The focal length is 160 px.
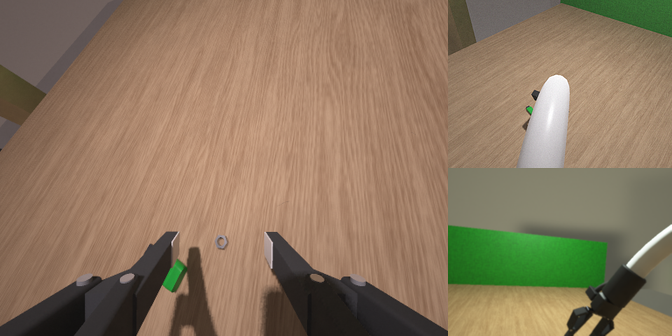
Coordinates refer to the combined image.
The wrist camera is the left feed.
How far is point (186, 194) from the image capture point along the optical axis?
171 mm

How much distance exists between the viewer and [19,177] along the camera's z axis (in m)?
0.306

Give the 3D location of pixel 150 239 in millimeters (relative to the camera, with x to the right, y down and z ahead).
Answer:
(-73, 71, 163)

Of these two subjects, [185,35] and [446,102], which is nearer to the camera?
[446,102]

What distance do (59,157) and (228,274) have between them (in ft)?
1.145

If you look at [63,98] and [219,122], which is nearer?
[219,122]

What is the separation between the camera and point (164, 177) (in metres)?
0.190

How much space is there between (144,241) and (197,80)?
0.224 metres

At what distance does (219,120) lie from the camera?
199mm

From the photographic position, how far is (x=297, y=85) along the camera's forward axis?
7.17 inches

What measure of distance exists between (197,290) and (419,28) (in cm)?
31.7

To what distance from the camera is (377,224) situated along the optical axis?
4.37 inches

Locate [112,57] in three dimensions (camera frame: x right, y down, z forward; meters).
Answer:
(-0.278, -0.276, 0.411)

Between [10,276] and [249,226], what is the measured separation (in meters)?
0.308

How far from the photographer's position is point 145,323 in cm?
13.3

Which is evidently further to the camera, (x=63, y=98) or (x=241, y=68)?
(x=63, y=98)

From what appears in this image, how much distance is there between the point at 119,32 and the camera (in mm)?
479
